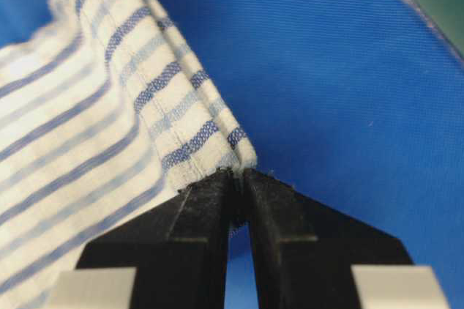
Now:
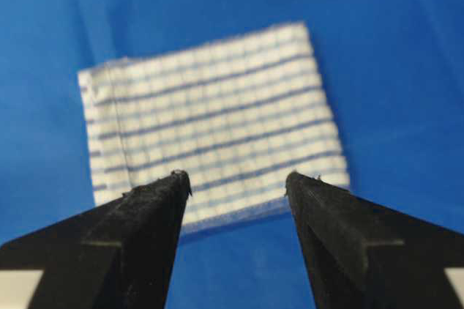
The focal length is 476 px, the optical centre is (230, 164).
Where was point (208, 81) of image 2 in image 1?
out of view
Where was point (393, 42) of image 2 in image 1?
out of view
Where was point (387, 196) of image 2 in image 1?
out of view
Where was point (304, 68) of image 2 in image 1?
out of view
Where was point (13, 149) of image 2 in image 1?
out of view
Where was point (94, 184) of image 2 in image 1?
out of view
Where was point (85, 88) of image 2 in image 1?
out of view
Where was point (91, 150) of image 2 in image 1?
out of view
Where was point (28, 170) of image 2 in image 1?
out of view
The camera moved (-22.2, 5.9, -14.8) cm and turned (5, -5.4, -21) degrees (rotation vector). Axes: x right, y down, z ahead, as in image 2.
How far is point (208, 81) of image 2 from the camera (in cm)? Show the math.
In image 1: out of view, so can't triangulate
Depth ≈ 36.8 cm
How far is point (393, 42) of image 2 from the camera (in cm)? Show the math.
In image 1: out of view, so can't triangulate
Depth ≈ 38.5 cm
